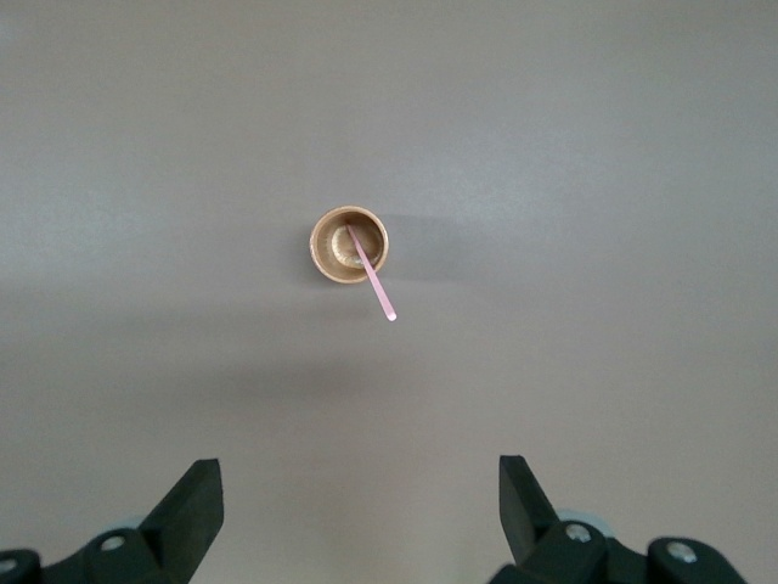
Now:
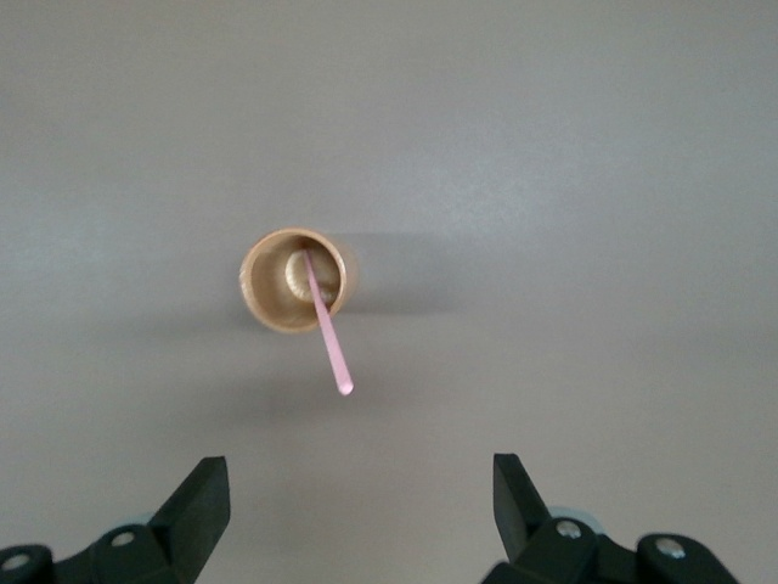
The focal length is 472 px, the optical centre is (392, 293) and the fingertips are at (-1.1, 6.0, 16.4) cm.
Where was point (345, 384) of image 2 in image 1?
[391, 314]
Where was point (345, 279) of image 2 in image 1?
[387, 246]
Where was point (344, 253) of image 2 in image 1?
[385, 228]
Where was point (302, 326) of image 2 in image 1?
[351, 279]
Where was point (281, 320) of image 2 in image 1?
[336, 274]
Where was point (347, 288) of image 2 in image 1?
[386, 254]
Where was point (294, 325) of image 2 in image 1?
[346, 278]
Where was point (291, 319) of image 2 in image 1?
[341, 275]
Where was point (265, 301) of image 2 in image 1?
[324, 260]
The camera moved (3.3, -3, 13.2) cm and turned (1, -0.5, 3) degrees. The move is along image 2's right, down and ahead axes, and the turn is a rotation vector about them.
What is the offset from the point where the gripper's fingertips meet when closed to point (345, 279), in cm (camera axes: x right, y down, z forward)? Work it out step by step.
Same point in image 1: (387, 246)
Lens distortion: small
With the camera's turn undone = (387, 246) rotated by (-1, 0.5, -3) degrees = (389, 255)
Parallax in x = 389 - 345 = 44 px
Pixels from centre = 389 - 392 = -3 px
Depth = (focal length * move right - pixels from centre * move ahead) / parallax = (472 * 3.3 - (-3) * 13.2) / 44 = (1557.6 - (-39.6)) / 44 = 1597.2 / 44 = 36.3 cm
Right of the camera = (x - centre x) * depth / focal length = (345 - 392) * 36.3 / 472 = -3.6 cm
Down from the camera = (y - centre y) * depth / focal length = (279 - 293) * 36.3 / 472 = -1.1 cm
From the fingertips = (right, down, depth) - fingertips = (-3.6, -1.1, 36.3) - (-1.1, 6.0, 16.4) = (-2.5, -7.1, 19.9) cm
If I closed now, would that point be between the fingertips? no
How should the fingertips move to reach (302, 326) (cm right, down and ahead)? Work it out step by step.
Same point in image 1: (351, 279)
Lens distortion: small
With the camera's turn undone = (351, 279) rotated by (-1, 0.5, -3) degrees = (355, 289)
Parallax in x = 355 - 302 = 53 px
Pixels from centre = 355 - 392 = -37 px
Depth = (focal length * move right - pixels from centre * move ahead) / parallax = (472 * 3.3 - (-37) * 13.2) / 53 = (1557.6 - (-488.4)) / 53 = 2046 / 53 = 38.6 cm
Right of the camera = (x - centre x) * depth / focal length = (302 - 392) * 38.6 / 472 = -7.4 cm
Down from the camera = (y - centre y) * depth / focal length = (326 - 293) * 38.6 / 472 = 2.7 cm
From the fingertips = (right, down, depth) - fingertips = (-7.4, 2.7, 38.6) - (-1.1, 6.0, 16.4) = (-6.3, -3.3, 22.2) cm
If I closed now, would that point be between the fingertips? no
